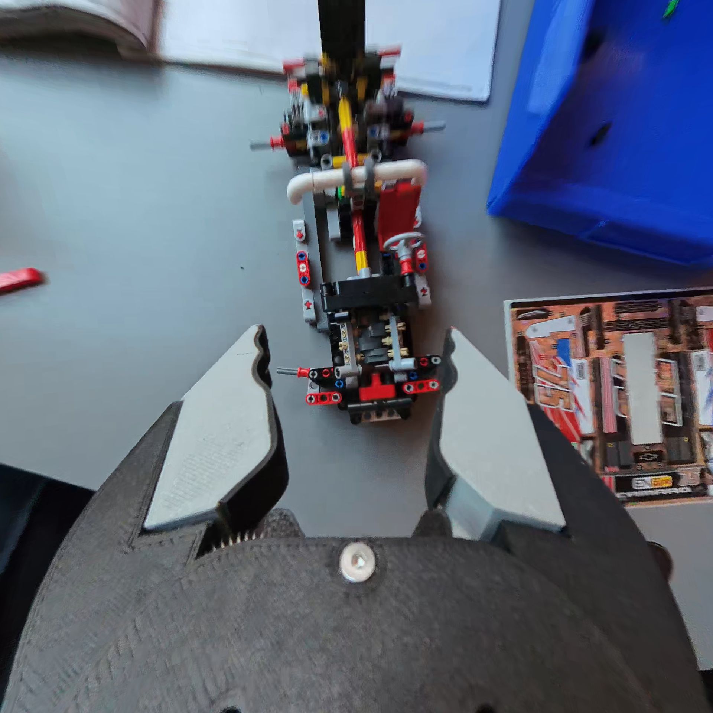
Is the surface at (218, 404) located more distant from the camera compared to the surface at (98, 213)? Answer: No
distance from camera to the surface at (338, 16)? Answer: The surface at (338, 16) sits about 15.3 centimetres away.
Looking at this photo, what's the depth of the surface at (439, 358)? Answer: That's 19.4 centimetres.
How far is the surface at (612, 69) from where the picture was taken? Answer: It's about 22.4 centimetres away.
How far are the surface at (439, 358) and the surface at (612, 69) from each other? Answer: Roughly 25.8 centimetres.
